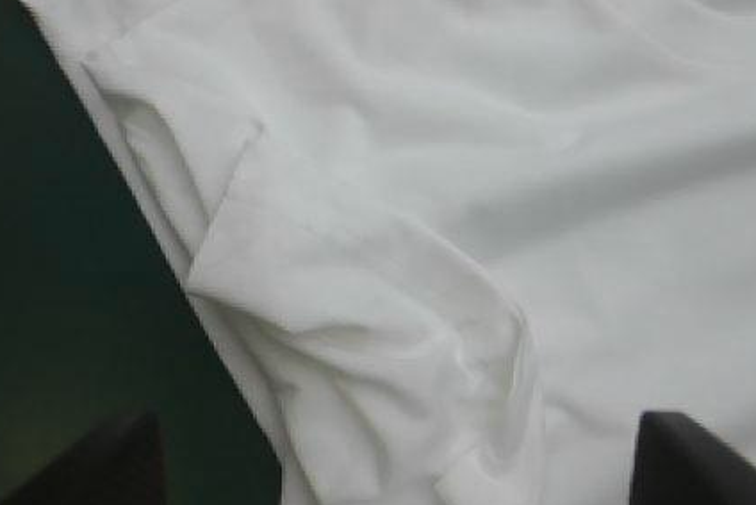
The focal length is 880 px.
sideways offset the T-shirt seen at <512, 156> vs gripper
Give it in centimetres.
4.1 cm to the right
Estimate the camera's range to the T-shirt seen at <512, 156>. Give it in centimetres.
30.7 cm
